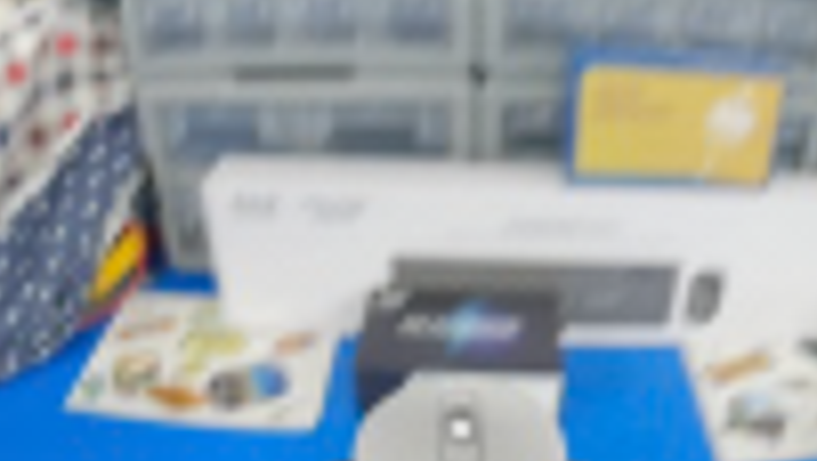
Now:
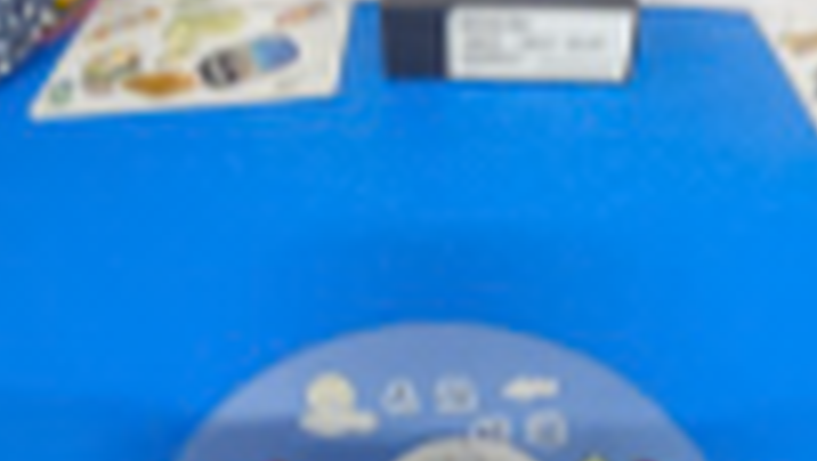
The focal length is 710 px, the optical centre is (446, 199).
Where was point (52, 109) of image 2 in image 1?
[85, 401]
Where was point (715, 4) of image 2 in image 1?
[648, 340]
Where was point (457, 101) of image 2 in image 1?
hidden
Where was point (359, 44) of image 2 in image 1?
[340, 385]
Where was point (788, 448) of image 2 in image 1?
out of view
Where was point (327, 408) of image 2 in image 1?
out of view
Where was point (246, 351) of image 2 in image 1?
out of view
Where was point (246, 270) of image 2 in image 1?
out of view
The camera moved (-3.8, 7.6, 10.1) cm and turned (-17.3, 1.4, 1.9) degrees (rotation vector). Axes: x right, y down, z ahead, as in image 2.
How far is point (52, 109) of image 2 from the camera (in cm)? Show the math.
In image 1: (85, 401)
Lens distortion: too large to triangulate
Depth by eye ~ 40.3 cm
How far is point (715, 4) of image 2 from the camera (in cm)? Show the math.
In image 1: (648, 340)
Lens distortion: too large to triangulate
Depth by eye ~ 45.6 cm
